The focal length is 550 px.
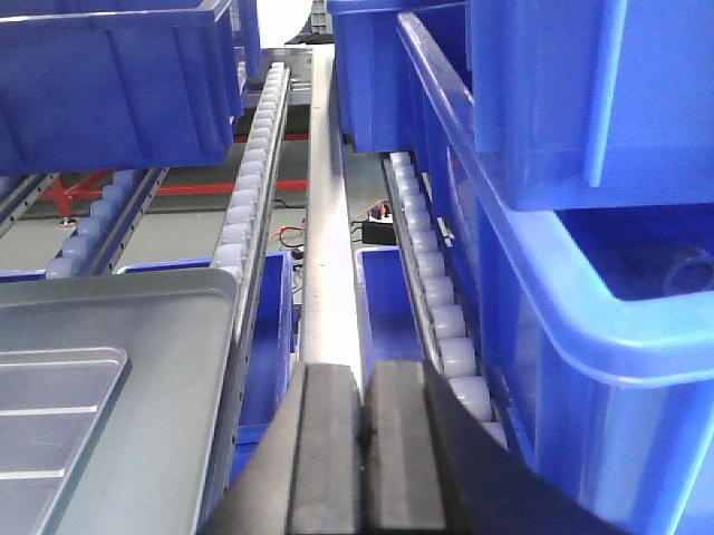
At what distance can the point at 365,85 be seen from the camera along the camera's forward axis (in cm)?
61.0

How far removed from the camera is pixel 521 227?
0.20 metres

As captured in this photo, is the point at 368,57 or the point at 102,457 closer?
the point at 102,457

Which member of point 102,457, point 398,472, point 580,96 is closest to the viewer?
point 398,472

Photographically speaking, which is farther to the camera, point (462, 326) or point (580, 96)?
point (462, 326)

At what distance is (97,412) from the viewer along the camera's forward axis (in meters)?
0.33

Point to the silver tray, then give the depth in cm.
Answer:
[50,414], 34.4 cm

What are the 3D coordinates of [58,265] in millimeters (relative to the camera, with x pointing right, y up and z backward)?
(-268, -17, -501)

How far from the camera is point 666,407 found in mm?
179

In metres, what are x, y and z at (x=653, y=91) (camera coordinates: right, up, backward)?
(0.104, 0.055, -0.196)

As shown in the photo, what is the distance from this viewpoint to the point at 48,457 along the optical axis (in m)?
0.32

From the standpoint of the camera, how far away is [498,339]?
33.3 centimetres

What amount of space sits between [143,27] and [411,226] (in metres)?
0.33

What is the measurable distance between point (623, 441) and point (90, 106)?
59.3 centimetres

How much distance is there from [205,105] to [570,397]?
20.11 inches

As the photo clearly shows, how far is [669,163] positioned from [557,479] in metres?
0.16

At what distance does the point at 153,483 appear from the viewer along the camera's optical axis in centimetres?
28.7

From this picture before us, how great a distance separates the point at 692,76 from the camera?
0.636ft
